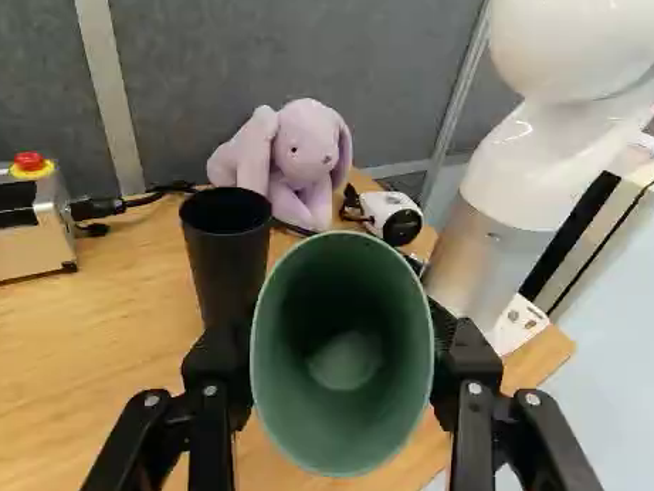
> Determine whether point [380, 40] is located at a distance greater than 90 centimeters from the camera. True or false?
false
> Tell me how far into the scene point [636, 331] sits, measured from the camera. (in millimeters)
1556 millimeters, roughly.
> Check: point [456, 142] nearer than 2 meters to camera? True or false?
true
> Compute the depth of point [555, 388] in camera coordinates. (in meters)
1.253 meters or so.
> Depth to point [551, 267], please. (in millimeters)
Approximately 987 millimeters.
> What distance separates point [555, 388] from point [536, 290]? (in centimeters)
Close to 50.1 centimeters.
